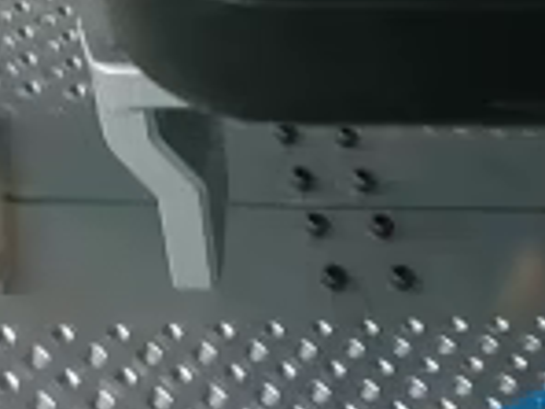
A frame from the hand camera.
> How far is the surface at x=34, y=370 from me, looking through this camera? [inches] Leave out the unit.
15.5
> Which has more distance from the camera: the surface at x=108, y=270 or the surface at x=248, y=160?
surface at x=248, y=160
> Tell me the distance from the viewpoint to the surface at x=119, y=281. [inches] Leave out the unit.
17.0
